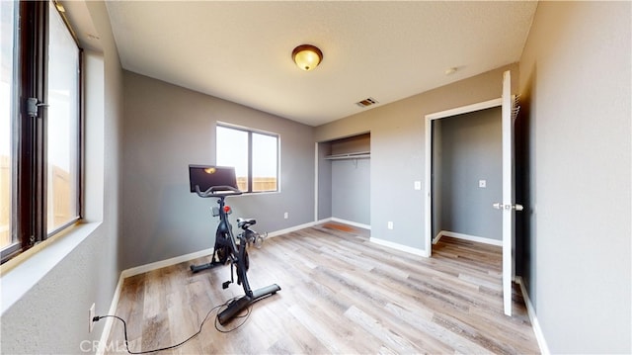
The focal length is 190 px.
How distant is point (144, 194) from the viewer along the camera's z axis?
230 cm

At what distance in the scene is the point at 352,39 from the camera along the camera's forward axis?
1703 mm

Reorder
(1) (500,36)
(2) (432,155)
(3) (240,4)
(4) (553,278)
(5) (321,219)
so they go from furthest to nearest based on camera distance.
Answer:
(5) (321,219), (2) (432,155), (1) (500,36), (3) (240,4), (4) (553,278)

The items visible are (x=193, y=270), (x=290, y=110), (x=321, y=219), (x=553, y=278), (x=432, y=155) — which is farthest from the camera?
(x=321, y=219)

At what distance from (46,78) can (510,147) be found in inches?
111

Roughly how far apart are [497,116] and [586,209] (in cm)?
308

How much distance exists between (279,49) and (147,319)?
2590mm

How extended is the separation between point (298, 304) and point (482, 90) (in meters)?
3.04

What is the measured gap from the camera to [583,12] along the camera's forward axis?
856mm

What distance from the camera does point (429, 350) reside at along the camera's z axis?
1278 mm

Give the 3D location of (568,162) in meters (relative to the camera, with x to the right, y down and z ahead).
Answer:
(1.30, -0.08, 0.99)

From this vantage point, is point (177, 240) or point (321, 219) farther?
point (321, 219)

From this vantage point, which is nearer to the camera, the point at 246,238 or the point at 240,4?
the point at 240,4

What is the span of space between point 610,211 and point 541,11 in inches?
58.6

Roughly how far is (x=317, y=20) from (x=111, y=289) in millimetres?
2720

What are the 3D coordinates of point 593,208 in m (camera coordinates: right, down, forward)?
(1.15, 0.13, 0.79)

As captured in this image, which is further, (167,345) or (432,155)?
(432,155)

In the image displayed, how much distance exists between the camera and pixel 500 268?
2350mm

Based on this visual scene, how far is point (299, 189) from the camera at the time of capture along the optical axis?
163 inches

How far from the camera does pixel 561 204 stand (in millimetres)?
1059

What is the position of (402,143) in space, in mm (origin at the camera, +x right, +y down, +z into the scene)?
(1323, -514, 2934)

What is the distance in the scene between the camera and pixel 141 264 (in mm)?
2268

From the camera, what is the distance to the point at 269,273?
2.29 metres
